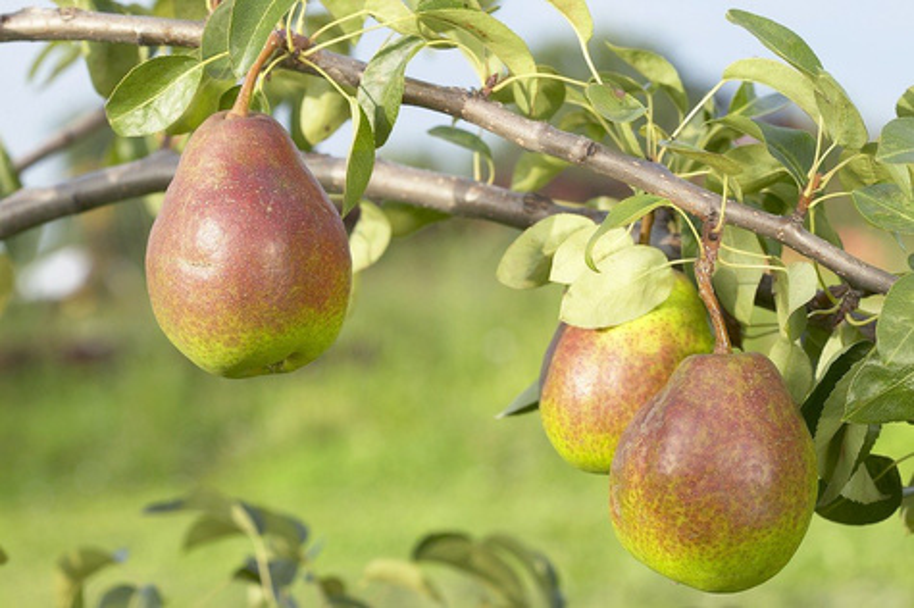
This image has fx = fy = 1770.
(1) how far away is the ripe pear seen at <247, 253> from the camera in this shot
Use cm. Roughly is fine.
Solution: around 58 centimeters
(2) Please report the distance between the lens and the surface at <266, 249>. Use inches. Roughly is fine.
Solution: around 23 inches
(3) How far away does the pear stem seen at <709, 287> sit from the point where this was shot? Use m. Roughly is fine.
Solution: around 0.60 meters
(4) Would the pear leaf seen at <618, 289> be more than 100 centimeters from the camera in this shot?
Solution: no
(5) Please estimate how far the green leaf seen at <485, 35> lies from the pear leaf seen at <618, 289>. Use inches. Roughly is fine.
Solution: around 4 inches
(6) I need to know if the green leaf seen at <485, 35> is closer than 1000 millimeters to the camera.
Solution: yes
